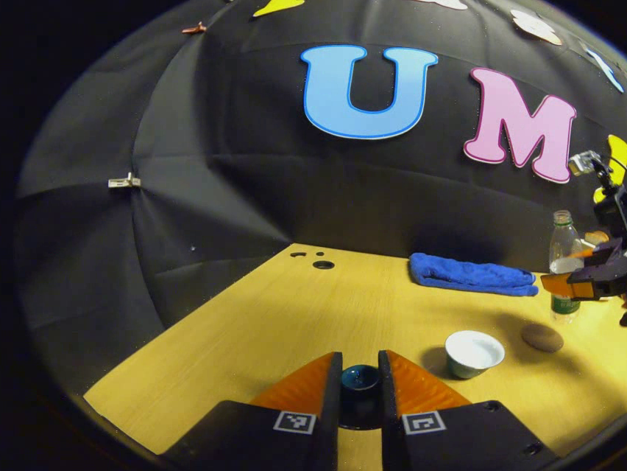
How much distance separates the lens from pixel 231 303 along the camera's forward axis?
0.407 meters

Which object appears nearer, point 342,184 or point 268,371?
point 268,371

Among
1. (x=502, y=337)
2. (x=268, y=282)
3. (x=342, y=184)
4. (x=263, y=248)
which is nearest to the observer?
(x=502, y=337)

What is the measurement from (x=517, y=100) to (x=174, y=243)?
106.6 centimetres

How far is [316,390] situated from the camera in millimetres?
88

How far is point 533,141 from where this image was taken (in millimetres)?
367

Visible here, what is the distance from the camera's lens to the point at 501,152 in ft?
1.399

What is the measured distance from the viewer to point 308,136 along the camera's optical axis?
0.570 metres

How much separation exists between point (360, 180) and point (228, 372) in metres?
0.554

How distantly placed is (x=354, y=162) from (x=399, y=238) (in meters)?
0.273

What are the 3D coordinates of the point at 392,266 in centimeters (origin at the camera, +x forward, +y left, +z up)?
(63.4, -21.8, -9.8)

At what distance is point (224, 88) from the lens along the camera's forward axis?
548 mm

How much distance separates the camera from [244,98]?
0.550 metres

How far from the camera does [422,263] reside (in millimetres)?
579

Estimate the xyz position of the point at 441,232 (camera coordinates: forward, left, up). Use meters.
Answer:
(0.592, -0.352, 0.012)

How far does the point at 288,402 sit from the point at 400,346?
27.8 cm

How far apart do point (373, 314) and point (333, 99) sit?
552mm

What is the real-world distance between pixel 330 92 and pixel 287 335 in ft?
1.939

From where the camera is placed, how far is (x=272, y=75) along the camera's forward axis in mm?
505

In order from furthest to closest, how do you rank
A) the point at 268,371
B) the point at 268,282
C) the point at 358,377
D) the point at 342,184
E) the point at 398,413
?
the point at 342,184
the point at 268,282
the point at 268,371
the point at 358,377
the point at 398,413

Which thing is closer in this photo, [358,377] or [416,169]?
[358,377]

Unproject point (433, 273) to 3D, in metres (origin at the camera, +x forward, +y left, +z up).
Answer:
(0.516, -0.287, -0.104)
